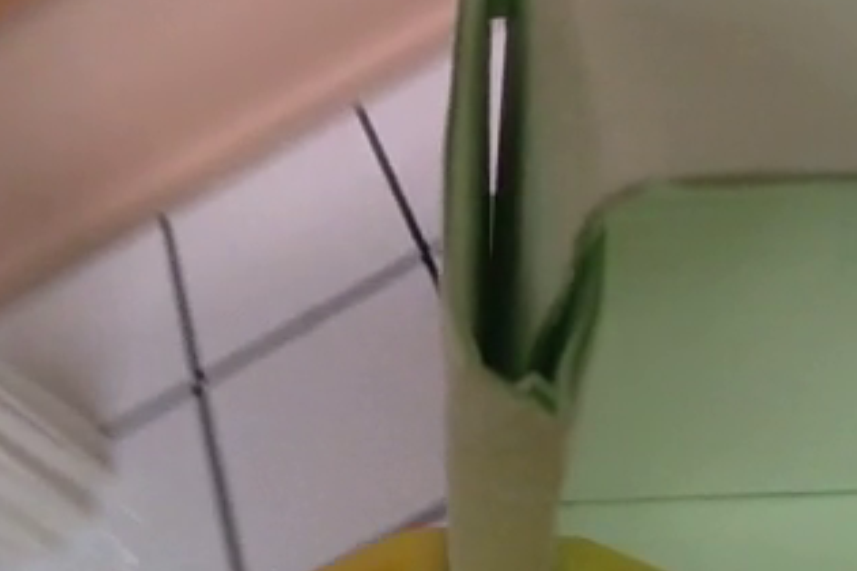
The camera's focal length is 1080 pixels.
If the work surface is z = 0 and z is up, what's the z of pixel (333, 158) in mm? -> 0
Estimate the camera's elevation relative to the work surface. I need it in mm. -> 293
